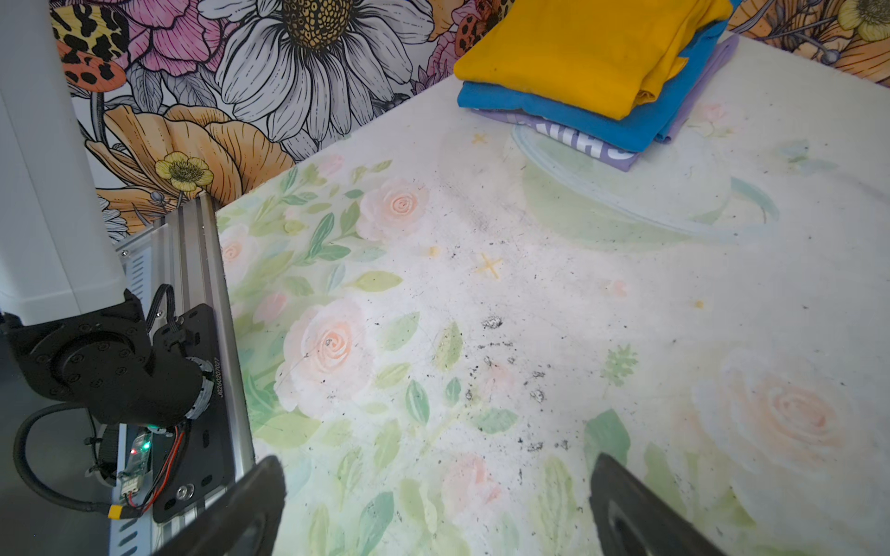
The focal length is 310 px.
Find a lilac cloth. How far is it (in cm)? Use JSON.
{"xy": [619, 159], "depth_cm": 33.1}
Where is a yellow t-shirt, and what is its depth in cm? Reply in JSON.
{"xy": [588, 54], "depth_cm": 32.7}
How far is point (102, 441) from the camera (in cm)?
32.3
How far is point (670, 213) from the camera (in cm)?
30.0
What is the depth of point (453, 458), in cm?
24.6
